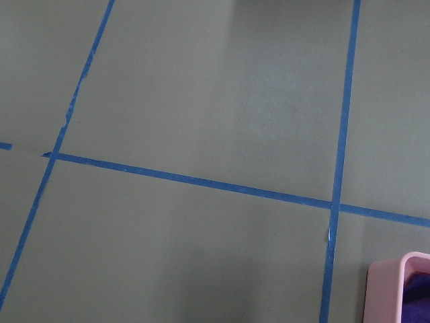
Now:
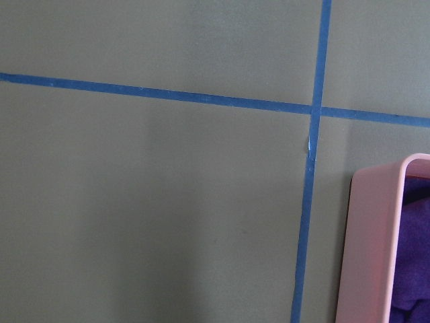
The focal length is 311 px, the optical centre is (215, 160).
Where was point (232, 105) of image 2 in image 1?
[263, 196]
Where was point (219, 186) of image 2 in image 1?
[249, 264]
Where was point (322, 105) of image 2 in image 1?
[341, 202]
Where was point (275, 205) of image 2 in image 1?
[297, 288]
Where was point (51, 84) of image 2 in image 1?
[124, 170]
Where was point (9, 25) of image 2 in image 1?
[101, 125]
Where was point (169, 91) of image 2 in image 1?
[214, 181]
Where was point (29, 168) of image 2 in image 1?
[98, 234]
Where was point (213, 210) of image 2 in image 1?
[243, 287]
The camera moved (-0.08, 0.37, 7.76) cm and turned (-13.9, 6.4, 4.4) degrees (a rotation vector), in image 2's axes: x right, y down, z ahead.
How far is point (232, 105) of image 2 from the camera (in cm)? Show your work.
Same point in image 1: (263, 196)
Lens distortion: small
Without the rotation = (263, 196) rotated by (13.9, -6.4, -4.4) degrees = (228, 118)
Parallax in y = 118 - 105 = 13 px
Pixels from centre = 118 - 160 = -42 px
Depth = (focal length × move down - pixels from centre × move ahead) / parallax = (311 × 0.37 - (-42) × 7.76) / 13 = (115.07 - (-325.92)) / 13 = 440.99 / 13 = 33.9 cm
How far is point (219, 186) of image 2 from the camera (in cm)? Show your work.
Same point in image 1: (249, 264)
Lens distortion: small
Without the rotation = (249, 264) rotated by (13.9, -6.4, -4.4) degrees = (218, 183)
Parallax in y = 183 - 186 = -3 px, too small to triangulate
Depth ≈ 33.3 cm
